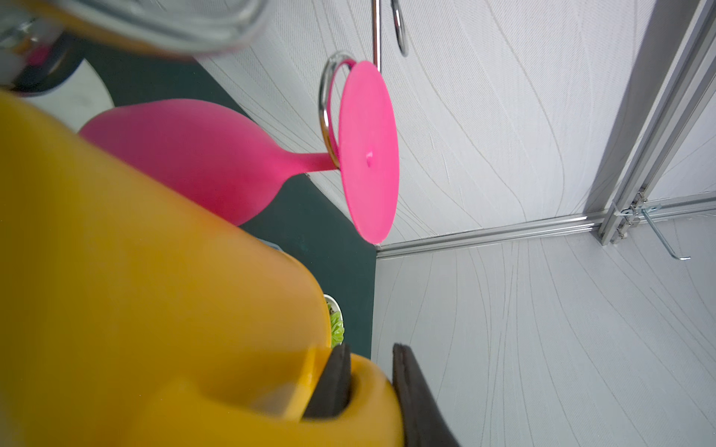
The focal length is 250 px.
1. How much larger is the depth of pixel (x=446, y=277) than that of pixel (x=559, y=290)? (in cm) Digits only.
12.7
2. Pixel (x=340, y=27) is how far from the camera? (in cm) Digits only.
34.0
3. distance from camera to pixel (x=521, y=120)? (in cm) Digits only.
39.9
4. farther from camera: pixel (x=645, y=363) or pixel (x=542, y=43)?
pixel (x=645, y=363)
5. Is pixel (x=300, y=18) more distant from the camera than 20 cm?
yep
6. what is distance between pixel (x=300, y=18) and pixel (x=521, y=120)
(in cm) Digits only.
35.6
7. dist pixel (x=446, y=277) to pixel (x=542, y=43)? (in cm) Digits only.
52.2
